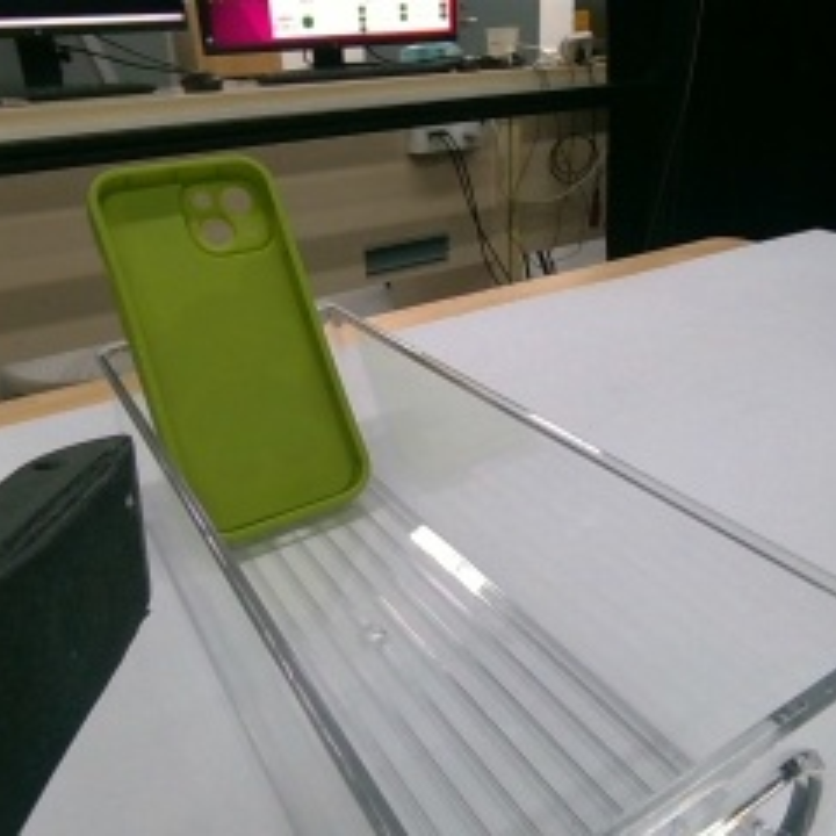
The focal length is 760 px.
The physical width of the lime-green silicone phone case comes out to 75 millimeters.
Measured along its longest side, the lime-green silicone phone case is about 152 millimeters.
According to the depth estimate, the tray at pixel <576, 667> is 228 millimeters from the camera.
